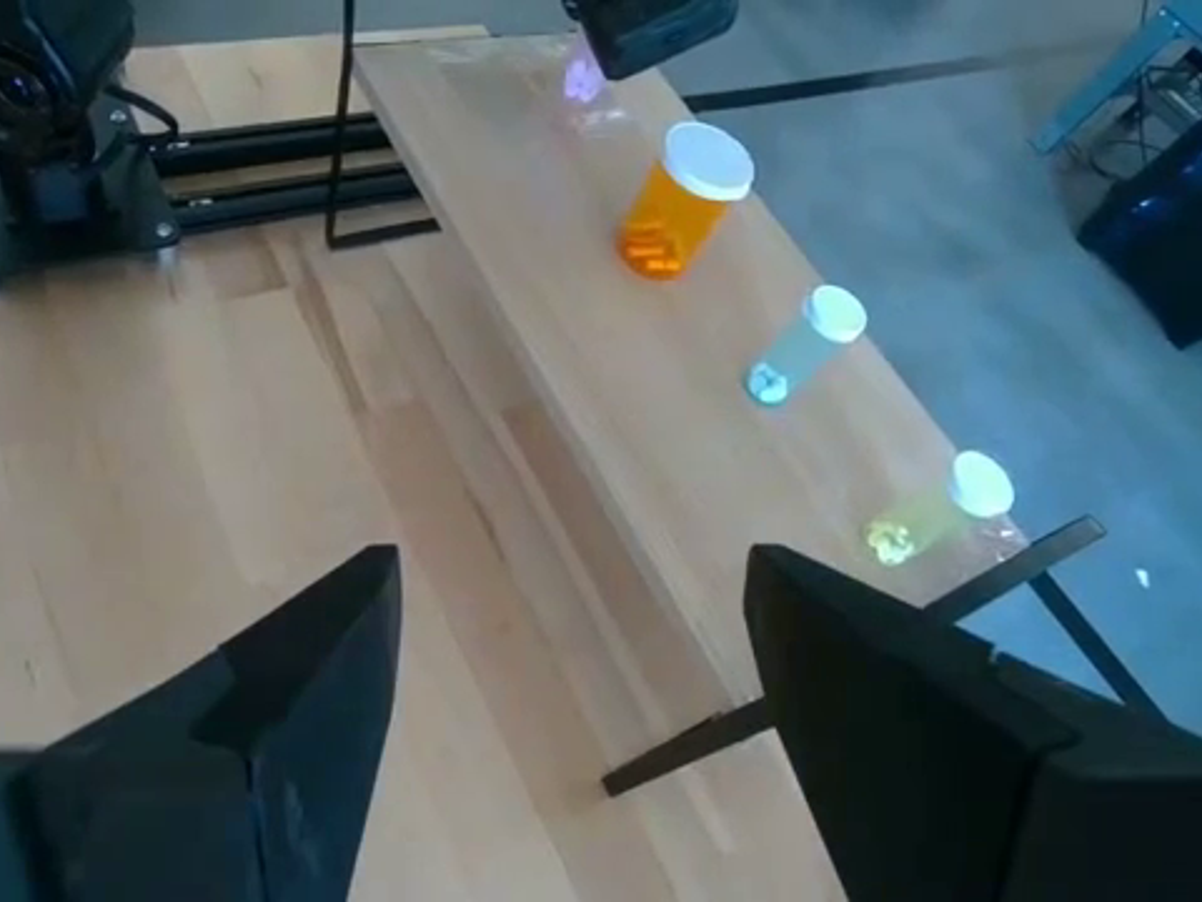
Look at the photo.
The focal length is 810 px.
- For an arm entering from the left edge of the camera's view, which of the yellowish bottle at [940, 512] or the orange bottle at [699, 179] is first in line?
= the orange bottle
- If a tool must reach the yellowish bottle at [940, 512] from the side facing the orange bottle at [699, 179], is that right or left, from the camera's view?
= left
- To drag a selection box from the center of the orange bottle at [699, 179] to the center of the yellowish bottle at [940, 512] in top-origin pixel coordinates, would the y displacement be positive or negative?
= positive
